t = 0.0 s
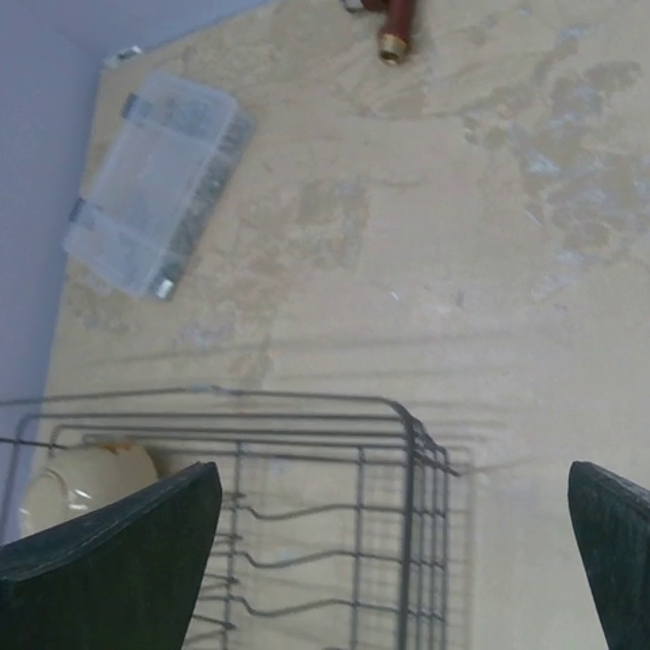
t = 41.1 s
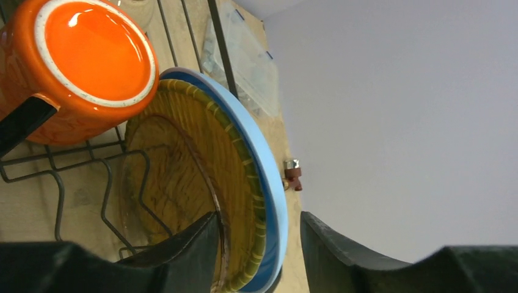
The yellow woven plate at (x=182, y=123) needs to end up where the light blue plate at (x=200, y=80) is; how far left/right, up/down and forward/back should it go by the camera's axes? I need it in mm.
17 mm to the right, then 27 mm up, then 17 mm back
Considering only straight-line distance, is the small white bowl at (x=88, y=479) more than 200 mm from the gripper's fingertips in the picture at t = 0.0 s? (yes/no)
yes
